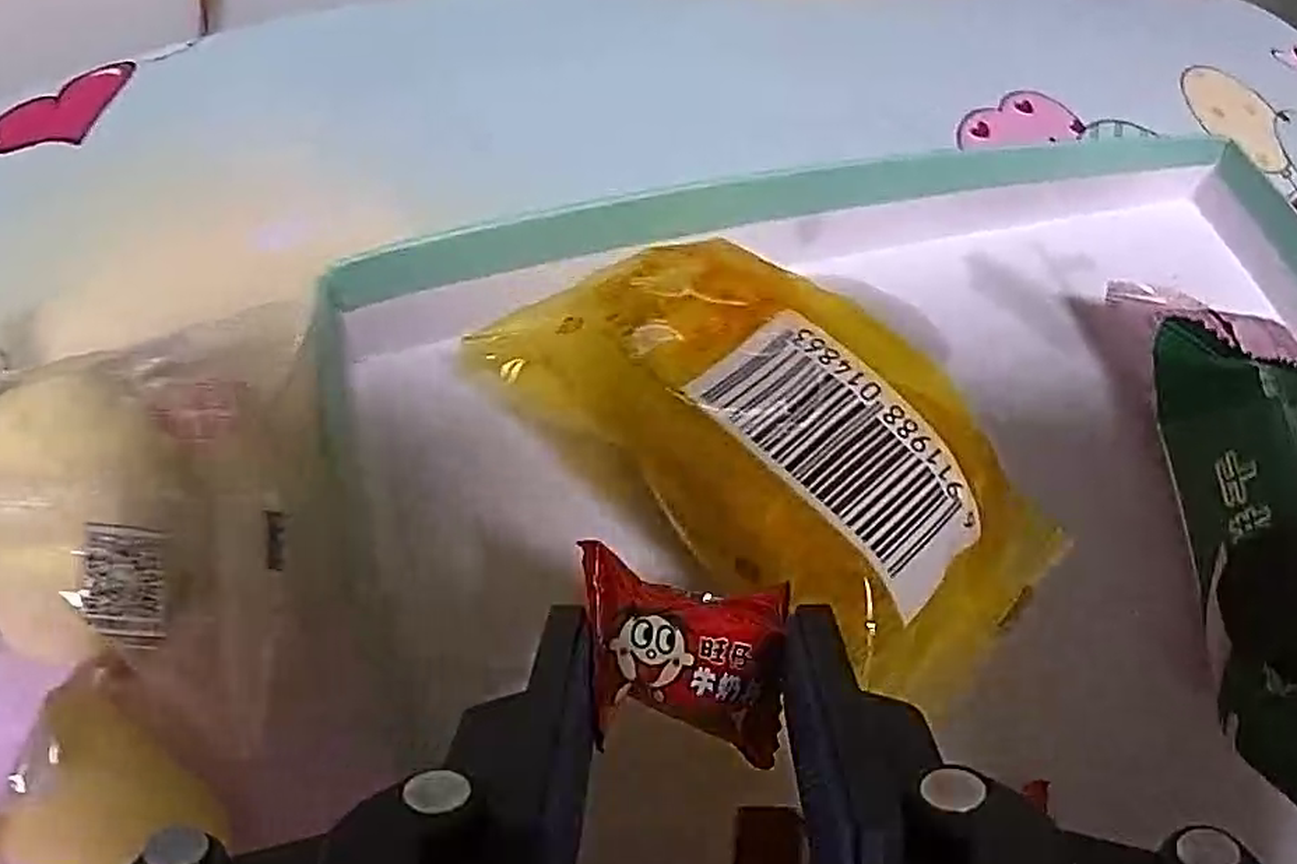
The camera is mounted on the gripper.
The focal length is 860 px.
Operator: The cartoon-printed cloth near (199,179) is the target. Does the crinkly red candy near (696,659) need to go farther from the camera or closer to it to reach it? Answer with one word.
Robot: farther
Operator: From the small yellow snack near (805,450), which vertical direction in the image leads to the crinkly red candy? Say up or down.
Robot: down
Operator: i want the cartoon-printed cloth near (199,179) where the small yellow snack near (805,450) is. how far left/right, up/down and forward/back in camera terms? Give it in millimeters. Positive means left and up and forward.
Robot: [-152, -70, -76]
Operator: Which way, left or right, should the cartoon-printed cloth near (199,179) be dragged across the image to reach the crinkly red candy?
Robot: right
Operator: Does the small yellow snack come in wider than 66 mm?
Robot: Nope.
